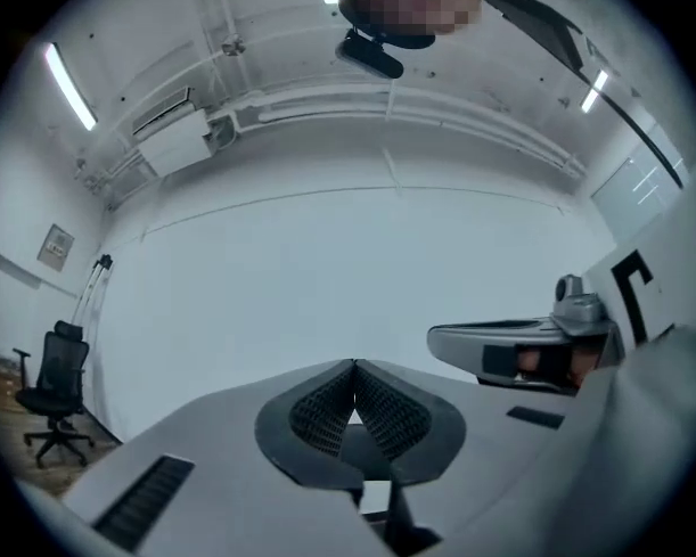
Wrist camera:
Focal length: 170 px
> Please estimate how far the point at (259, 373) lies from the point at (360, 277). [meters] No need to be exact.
0.81 meters.
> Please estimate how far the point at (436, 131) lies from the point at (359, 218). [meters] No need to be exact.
2.05 meters.
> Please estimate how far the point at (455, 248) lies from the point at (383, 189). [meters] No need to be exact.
0.75 meters.
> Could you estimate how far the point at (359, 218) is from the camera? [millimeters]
1214 millimeters.
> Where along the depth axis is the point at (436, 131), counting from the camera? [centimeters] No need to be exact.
178 centimeters.
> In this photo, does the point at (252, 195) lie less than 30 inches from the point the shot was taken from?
No.
